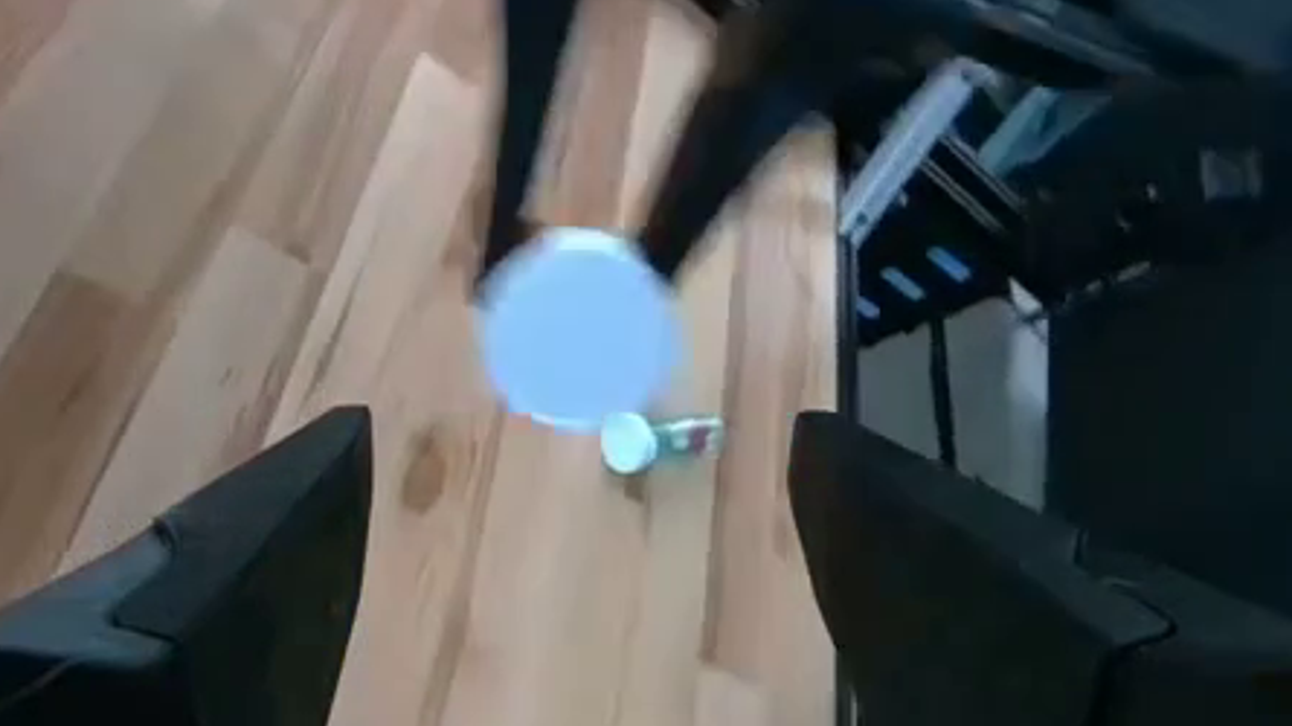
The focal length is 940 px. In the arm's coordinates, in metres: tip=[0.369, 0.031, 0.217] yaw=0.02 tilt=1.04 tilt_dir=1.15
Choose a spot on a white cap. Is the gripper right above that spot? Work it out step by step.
White cap: pixel (576, 329)
Spot straight below the gripper: (84, 696)
Gap right in the image ≈ 0.007 m
Gap up in the image ≈ 0.025 m
Image right, in the arm's axes = (cos(yaw), sin(yaw)) = (cos(0.02), sin(0.02)) = (1.000, 0.020)
Image up, in the arm's axes = (-sin(yaw), cos(yaw)) = (-0.020, 1.000)
Move = gap right · image right + gap up · image up = 0.007 · (1.000, 0.020) + 0.025 · (-0.020, 1.000) = (0.007, 0.025) m
Goal = tip + move = (0.369, 0.031) + (0.007, 0.025) = (0.376, 0.056) m
Length of the move = √(0.007² + 0.025²) = 0.026 m
Lined up (within 0.02 m)? 0.026 ≥ 0.02, so no
